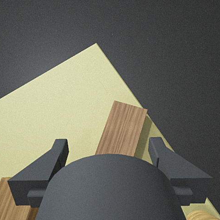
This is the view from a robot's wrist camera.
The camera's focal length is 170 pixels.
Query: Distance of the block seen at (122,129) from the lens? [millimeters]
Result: 230
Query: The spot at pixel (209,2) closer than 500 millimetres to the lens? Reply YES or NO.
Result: NO
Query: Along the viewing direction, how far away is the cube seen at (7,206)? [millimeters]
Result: 193
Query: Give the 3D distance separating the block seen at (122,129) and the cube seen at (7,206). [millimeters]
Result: 159
